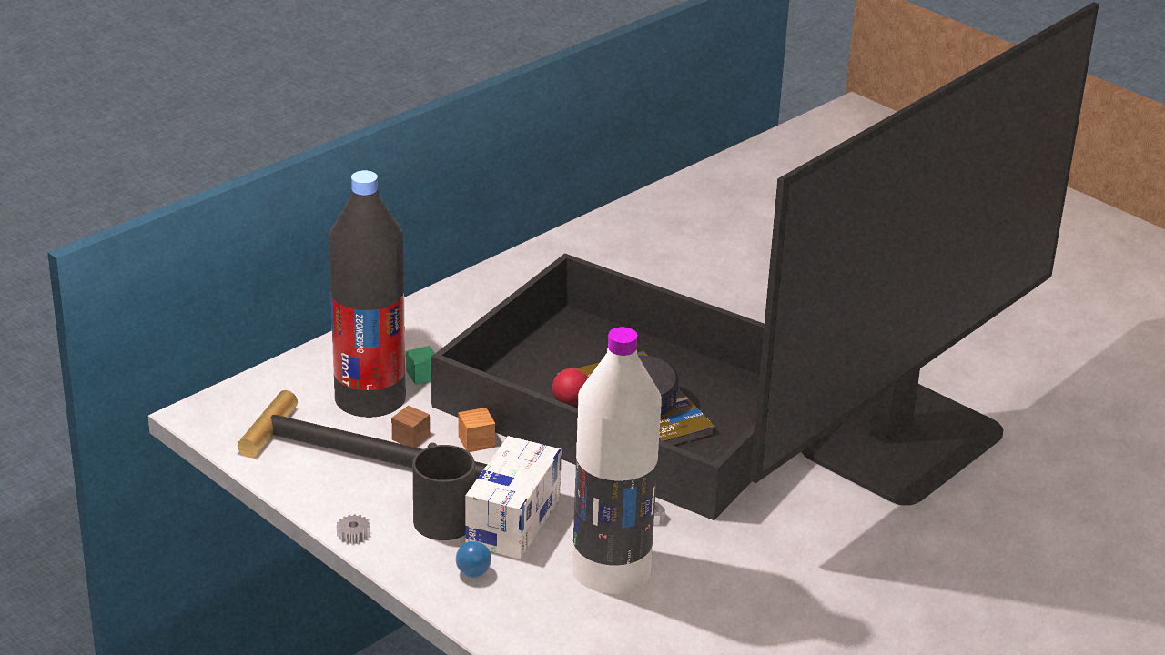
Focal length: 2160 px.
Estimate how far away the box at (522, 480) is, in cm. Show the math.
Real span ≈ 13.8 cm
Opposite edges: (482, 543), (545, 445)
Span in the image = √((545 - 482)² + (543 - 445)²) = 117 px
Distance from the camera = focal length · real span / span in the image = 2160 · 13.8 / 117 = 254.8 cm
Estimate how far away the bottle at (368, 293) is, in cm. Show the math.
Real span ≈ 8.6 cm
Opposite edges: (330, 295), (403, 293)
Span in the image = √((403 - 330)² + (295 - 293)²) = 73 px
Distance from the camera = focal length · real span / span in the image = 2160 · 8.6 / 73 = 254.5 cm
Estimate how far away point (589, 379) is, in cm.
227.8
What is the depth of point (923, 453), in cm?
260.0
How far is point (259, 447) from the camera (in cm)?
256.2
